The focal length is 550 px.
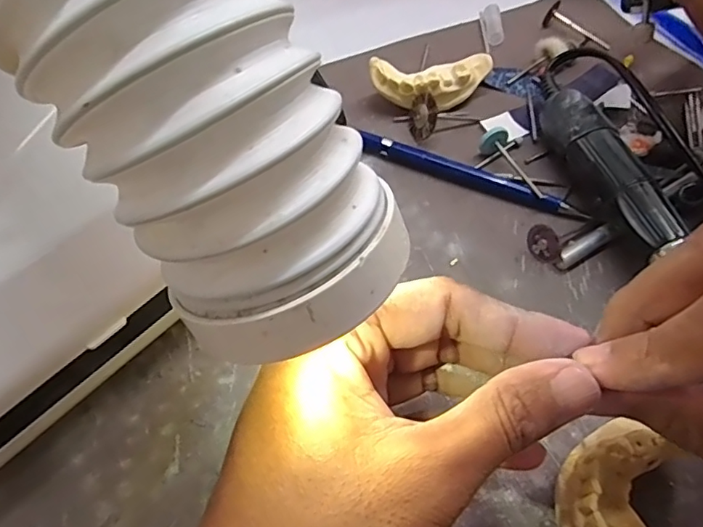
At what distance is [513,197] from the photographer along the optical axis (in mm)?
276

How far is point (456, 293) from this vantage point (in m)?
0.160

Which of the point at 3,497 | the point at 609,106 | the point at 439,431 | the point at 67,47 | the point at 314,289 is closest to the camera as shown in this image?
the point at 67,47

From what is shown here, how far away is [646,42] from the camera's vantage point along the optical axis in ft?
1.139

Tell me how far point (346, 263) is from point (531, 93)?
251mm

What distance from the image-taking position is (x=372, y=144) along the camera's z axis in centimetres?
29.1

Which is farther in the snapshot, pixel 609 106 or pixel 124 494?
pixel 609 106

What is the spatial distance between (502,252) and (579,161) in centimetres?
5.9

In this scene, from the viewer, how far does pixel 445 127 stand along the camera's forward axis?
0.310 metres

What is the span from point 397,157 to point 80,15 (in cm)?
20.9

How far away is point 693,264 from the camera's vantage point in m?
0.140

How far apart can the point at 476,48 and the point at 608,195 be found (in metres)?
0.148

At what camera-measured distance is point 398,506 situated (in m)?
0.125

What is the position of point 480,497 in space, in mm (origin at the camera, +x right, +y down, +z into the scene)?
(47, 85, 200)

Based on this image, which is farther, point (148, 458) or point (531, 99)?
point (531, 99)

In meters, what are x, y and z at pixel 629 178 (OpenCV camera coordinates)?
(0.126, -0.039, 0.248)

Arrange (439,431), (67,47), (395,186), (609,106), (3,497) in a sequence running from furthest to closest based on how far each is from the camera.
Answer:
(609,106) → (395,186) → (3,497) → (439,431) → (67,47)

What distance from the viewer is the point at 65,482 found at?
0.197m

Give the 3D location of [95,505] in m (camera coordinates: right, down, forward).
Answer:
(-0.090, 0.085, 0.193)

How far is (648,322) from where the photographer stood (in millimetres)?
149

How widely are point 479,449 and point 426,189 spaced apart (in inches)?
6.61

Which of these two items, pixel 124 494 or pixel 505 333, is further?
pixel 124 494

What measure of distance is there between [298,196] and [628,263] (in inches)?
7.86
